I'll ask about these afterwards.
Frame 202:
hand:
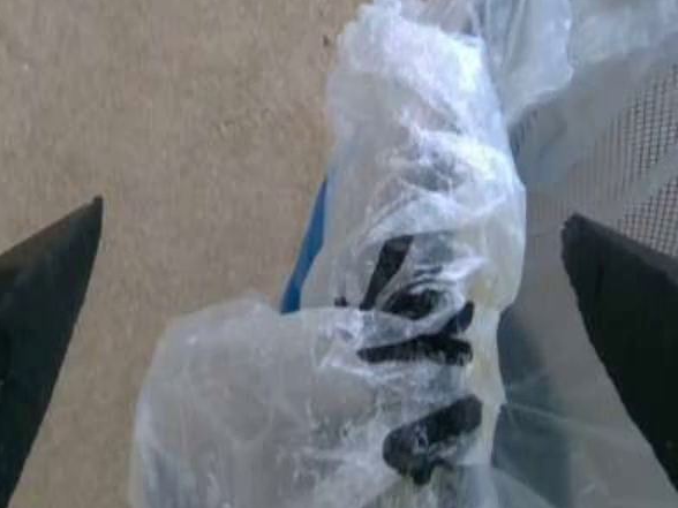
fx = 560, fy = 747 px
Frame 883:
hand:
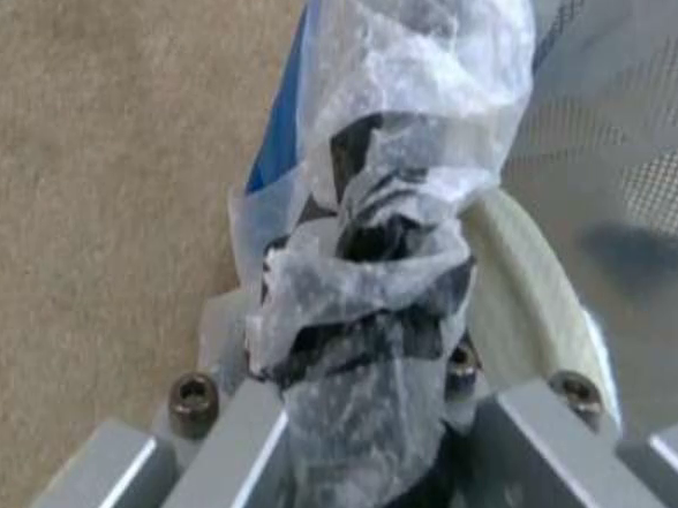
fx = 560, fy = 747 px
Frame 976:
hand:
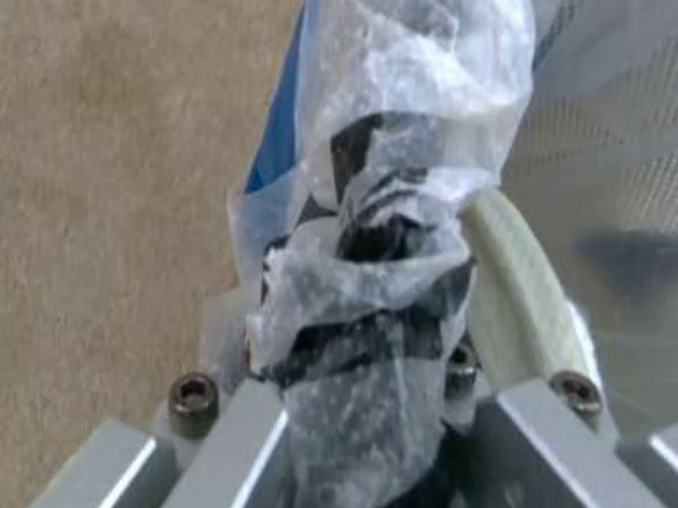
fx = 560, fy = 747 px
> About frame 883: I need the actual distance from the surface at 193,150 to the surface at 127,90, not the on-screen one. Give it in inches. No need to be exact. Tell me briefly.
It's about 2 in.
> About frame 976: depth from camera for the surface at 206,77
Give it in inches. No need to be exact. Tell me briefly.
Looks like 17 in.
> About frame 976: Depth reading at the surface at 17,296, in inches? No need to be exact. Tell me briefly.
Its depth is about 13 in.
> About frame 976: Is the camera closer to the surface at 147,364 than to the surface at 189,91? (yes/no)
yes
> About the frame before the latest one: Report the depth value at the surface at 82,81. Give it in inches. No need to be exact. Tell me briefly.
Roughly 14 in from the viewpoint.
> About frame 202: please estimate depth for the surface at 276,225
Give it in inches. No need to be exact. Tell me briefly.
It's about 16 in away.
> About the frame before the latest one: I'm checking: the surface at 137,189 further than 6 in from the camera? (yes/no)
yes
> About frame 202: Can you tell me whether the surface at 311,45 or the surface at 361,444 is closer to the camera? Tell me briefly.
Closer: the surface at 361,444
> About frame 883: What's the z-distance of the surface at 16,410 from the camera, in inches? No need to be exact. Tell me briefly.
Around 12 in.
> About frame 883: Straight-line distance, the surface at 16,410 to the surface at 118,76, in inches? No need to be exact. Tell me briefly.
Somewhere around 7 in.
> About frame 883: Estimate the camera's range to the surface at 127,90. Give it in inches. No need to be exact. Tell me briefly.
Approximately 14 in.
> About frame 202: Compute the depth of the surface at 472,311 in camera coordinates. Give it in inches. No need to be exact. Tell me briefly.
About 5 in.
